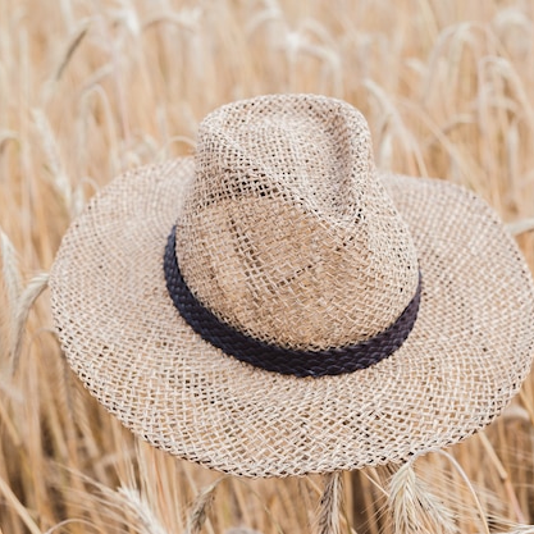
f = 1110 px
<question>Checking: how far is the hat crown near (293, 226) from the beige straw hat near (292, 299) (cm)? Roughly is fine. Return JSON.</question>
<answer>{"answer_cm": 5}</answer>
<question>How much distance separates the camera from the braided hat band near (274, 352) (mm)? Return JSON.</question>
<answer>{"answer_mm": 764}</answer>
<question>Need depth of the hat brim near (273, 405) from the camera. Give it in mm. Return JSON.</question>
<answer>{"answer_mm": 739}</answer>
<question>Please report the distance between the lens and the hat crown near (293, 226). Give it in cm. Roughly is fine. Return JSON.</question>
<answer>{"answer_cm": 73}</answer>
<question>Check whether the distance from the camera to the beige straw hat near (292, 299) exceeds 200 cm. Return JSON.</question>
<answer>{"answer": false}</answer>
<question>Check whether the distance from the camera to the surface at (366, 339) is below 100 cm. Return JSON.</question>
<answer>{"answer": true}</answer>
